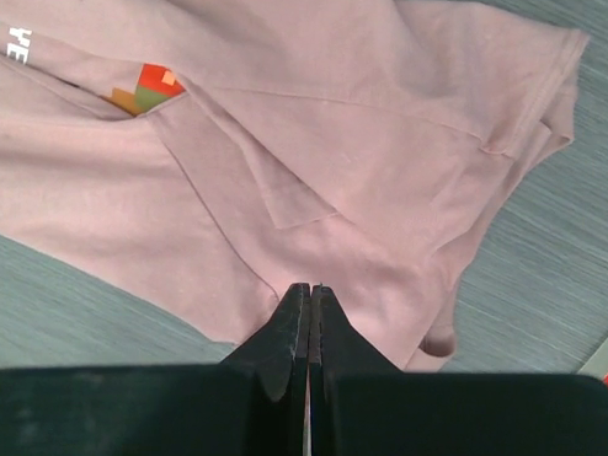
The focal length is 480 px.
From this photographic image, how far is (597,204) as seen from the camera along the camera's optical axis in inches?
11.10

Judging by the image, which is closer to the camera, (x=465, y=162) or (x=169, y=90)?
(x=465, y=162)

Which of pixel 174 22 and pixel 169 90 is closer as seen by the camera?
pixel 174 22

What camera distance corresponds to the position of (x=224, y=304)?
0.300 m

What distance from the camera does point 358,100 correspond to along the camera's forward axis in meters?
0.251

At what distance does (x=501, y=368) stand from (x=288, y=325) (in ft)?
0.832

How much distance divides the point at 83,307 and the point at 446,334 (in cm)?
24.1

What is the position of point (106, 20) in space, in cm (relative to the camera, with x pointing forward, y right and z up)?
(26.3, -10.6, 11.2)

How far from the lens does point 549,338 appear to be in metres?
0.302

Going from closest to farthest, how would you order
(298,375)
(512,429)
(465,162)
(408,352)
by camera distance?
(512,429) → (298,375) → (465,162) → (408,352)

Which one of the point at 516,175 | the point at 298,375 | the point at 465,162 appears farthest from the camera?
the point at 516,175

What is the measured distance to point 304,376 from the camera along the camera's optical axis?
79 millimetres

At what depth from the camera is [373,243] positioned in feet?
0.952

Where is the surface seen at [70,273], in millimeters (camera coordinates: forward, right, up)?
(324, -155, -30)

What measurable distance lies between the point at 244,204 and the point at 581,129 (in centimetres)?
20.2

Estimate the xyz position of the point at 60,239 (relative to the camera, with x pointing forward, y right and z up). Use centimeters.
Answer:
(30.9, -15.4, -0.7)

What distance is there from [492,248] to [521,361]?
80mm

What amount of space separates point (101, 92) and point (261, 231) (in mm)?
126

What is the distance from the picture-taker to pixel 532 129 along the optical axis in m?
0.245

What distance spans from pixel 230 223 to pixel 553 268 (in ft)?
0.658

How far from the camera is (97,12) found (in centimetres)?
26.3

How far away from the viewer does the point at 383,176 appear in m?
0.258

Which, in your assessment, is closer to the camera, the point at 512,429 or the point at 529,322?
the point at 512,429
